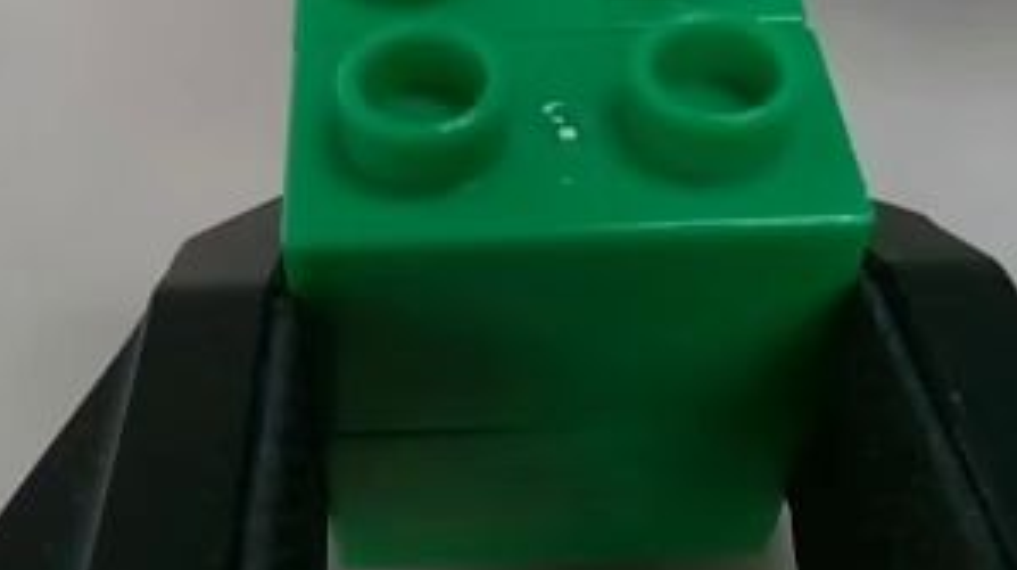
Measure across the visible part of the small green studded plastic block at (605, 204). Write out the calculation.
True span: about 3.2 cm
Opposite edges: (286, 218), (866, 194)
Span in pixels = sqrt((866 - 286)^2 + (218 - 194)^2) = 580 px
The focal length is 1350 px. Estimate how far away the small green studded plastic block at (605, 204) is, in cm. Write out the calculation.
Distance from the camera = focal length * true span / span in pixels = 1350 * 3.2 / 580 = 7.4 cm
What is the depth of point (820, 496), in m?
0.09
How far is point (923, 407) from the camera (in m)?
0.07
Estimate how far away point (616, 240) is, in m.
0.07
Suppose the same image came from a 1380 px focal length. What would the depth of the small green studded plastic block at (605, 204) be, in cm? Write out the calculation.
Distance from the camera = focal length * true span / span in pixels = 1380 * 3.2 / 580 = 7.6 cm
